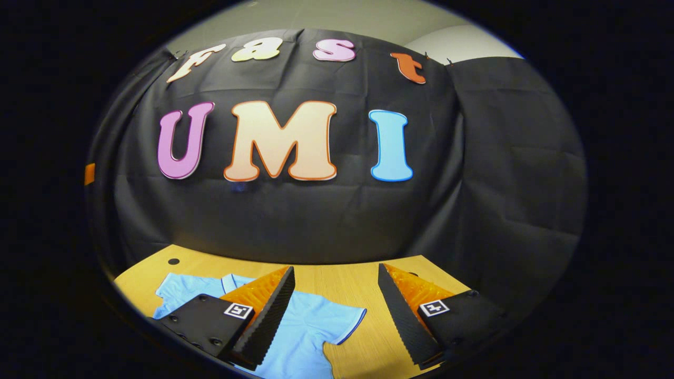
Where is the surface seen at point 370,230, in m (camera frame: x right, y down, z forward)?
(0.113, 0.146, 0.565)

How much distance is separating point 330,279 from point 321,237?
0.160 m

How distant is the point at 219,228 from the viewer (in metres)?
0.456

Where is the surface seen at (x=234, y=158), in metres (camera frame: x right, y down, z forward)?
(-0.314, -0.123, 0.434)

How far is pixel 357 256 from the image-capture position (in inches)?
22.37

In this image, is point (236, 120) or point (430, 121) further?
point (430, 121)

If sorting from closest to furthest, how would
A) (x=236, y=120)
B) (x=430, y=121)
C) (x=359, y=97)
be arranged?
(x=236, y=120) → (x=359, y=97) → (x=430, y=121)

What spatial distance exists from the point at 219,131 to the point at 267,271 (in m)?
0.536

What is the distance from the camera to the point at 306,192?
503 millimetres

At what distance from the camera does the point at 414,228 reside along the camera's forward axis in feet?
2.040

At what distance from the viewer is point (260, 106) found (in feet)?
1.457

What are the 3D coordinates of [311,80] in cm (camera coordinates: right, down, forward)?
(-10.0, -48.4, 49.6)

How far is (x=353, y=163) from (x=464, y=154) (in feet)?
2.138

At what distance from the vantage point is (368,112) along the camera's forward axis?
0.552 m

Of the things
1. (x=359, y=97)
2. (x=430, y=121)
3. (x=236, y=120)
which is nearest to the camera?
(x=236, y=120)

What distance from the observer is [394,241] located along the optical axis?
1.965ft

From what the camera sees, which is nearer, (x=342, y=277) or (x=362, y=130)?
(x=342, y=277)

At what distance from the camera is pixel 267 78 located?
438mm

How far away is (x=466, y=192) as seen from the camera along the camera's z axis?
660 millimetres

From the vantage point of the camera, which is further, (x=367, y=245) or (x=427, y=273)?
(x=367, y=245)

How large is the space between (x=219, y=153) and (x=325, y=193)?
0.375 meters

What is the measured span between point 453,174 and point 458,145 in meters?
0.203

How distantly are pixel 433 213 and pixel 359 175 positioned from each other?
0.402 meters
